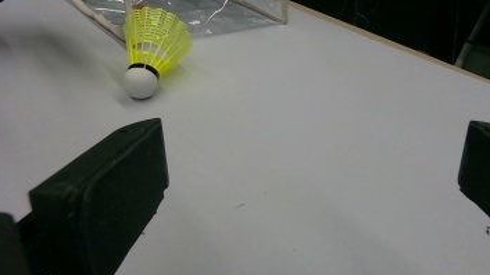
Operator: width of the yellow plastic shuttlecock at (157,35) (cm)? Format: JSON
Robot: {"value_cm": 5.3}
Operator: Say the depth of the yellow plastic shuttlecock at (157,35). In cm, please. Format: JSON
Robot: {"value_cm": 27.5}
